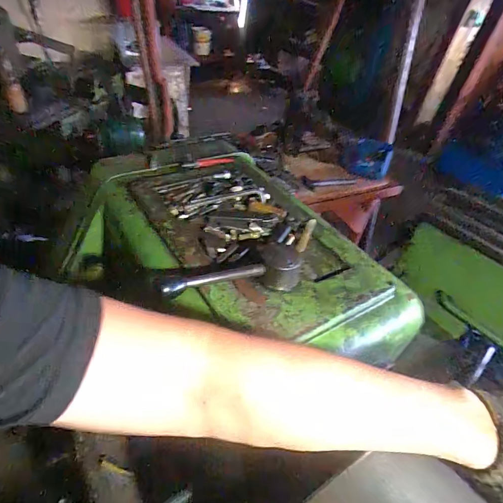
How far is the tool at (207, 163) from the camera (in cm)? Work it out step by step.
Edge pixels: (181, 166), (234, 159)
Actual span across the line of sight ≈ 12.2 cm
Apparent span = √((234 - 181)² + (166 - 159)²) = 53 px
Focal length ≈ 340 px
Depth = focal length × actual span / apparent span = 340 × 12.2 / 53 = 78.3 cm
